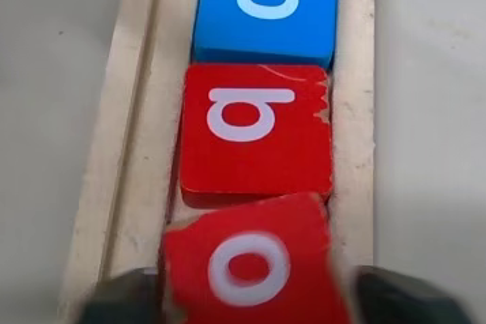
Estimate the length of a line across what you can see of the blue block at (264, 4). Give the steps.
Actual span ≈ 3.1 cm
Edges: (199, 1), (335, 9)
Apparent span = √((335 − 199)² + (9 − 1)²) = 136 px
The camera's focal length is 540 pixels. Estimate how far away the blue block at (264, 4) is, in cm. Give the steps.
Depth = focal length × actual span / apparent span = 540 × 3.1 / 136 = 12.3 cm
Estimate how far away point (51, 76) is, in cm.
13.1
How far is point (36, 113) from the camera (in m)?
0.127
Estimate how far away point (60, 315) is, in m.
0.107
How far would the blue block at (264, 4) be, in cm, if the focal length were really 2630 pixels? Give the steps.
Depth = focal length × actual span / apparent span = 2630 × 3.1 / 136 = 59.9 cm
